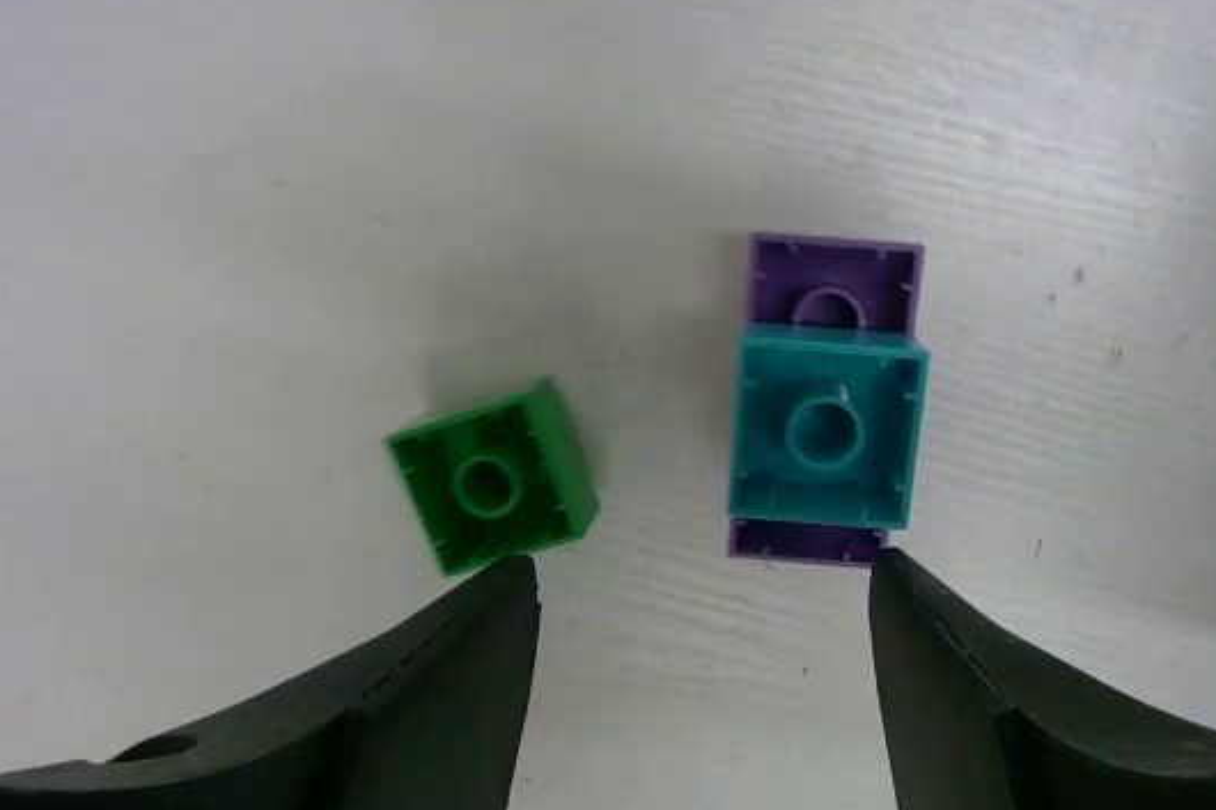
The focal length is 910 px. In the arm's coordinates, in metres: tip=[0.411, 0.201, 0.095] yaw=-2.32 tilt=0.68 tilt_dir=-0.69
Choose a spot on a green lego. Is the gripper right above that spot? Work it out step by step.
Green lego: at (492, 473)
Spot straight below the gripper: (723, 494)
Error right in the image ~ -0.047 m
Error up in the image ~ 0.008 m
Image right, in the arm's axes = (cos(yaw), sin(yaw)) = (cos(-2.32), sin(-2.32)) = (-0.681, -0.732)
Image up, in the arm's axes = (-sin(yaw), cos(yaw)) = (0.732, -0.681)
Move = error right * image right + error up * image up = -0.047 * (-0.681, -0.732) + 0.008 * (0.732, -0.681) = (0.038, 0.029) m
Goal = tip + move = (0.411, 0.201) + (0.038, 0.029) = (0.449, 0.230) m
Length of the move = sqrt(0.038**2 + 0.029**2) = 0.048 m
Lined up (within 0.02 m)? 0.048 >= 0.02, so no
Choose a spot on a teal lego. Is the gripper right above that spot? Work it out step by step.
Teal lego: at (827, 430)
Spot straight below the gripper: (723, 494)
Error right in the image ~ 0.021 m
Error up in the image ~ 0.021 m
Image right, in the arm's axes = (cos(yaw), sin(yaw)) = (cos(-2.32), sin(-2.32)) = (-0.681, -0.732)
Image up, in the arm's axes = (-sin(yaw), cos(yaw)) = (0.732, -0.681)
Move = error right * image right + error up * image up = 0.021 * (-0.681, -0.732) + 0.021 * (0.732, -0.681) = (0.001, -0.030) m
Goal = tip + move = (0.411, 0.201) + (0.001, -0.030) = (0.412, 0.171) m
Length of the move = sqrt(0.001**2 + (-0.030)**2) = 0.030 m
Lined up (within 0.02 m)? 0.030 >= 0.02, so no
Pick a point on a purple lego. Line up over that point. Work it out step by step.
Purple lego: at (836, 274)
Spot straight below the gripper: (723, 494)
Error right in the image ~ 0.023 m
Error up in the image ~ 0.047 m
Image right, in the arm's axes = (cos(yaw), sin(yaw)) = (cos(-2.32), sin(-2.32)) = (-0.681, -0.732)
Image up, in the arm's axes = (-sin(yaw), cos(yaw)) = (0.732, -0.681)
Move = error right * image right + error up * image up = 0.023 * (-0.681, -0.732) + 0.047 * (0.732, -0.681) = (0.019, -0.049) m
Goal = tip + move = (0.411, 0.201) + (0.019, -0.049) = (0.430, 0.152) m
Length of the move = sqrt(0.019**2 + (-0.049)**2) = 0.053 m
Lined up before the move (within 0.02 m)? 0.053 >= 0.02, so no
